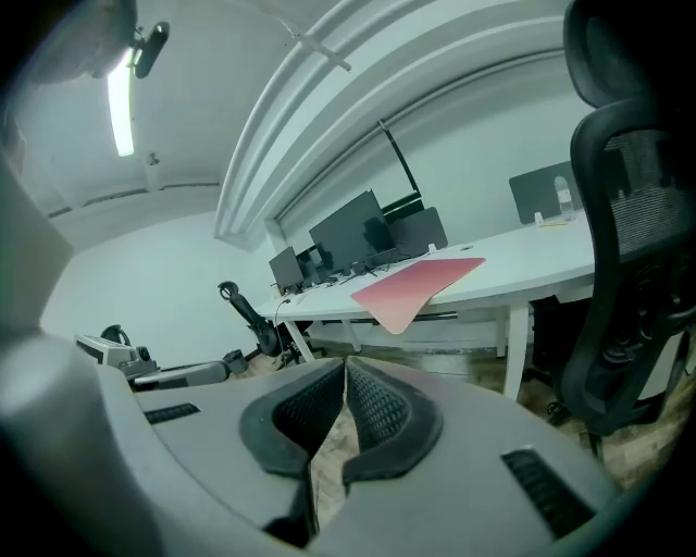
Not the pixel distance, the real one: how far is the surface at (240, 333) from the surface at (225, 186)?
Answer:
It's about 2.06 m.
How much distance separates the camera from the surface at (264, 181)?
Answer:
Its depth is about 1.55 m.
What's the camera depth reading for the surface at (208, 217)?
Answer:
I'd estimate 2.21 m.
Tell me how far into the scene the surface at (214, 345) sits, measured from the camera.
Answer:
1.94 m from the camera.
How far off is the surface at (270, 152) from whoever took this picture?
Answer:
Roughly 1.36 m.
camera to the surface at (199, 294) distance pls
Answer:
1.96 m from the camera.
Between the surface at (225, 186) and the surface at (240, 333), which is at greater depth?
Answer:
I'd go with the surface at (240, 333).
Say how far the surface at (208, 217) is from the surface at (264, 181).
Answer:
1.57 m or so.
